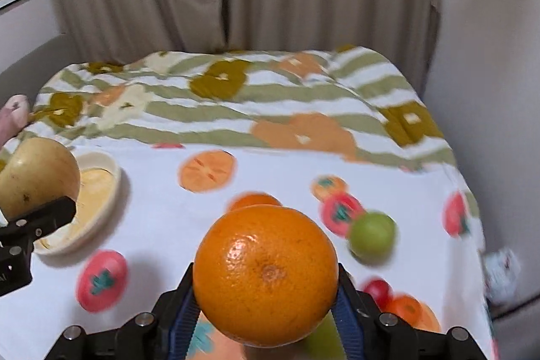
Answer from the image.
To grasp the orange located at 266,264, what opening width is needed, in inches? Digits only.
2.1
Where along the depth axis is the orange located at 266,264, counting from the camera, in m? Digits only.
0.084
